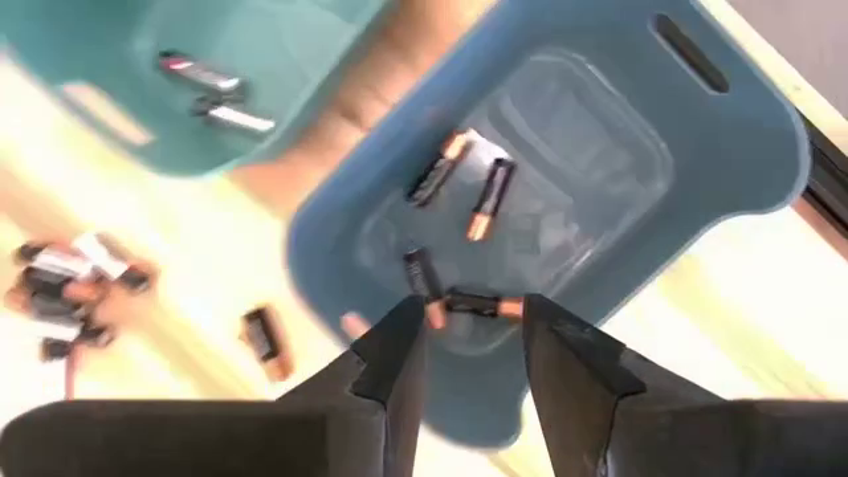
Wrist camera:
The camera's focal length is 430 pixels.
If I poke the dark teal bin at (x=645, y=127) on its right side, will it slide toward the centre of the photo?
Yes
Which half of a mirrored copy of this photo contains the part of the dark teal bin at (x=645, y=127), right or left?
Left
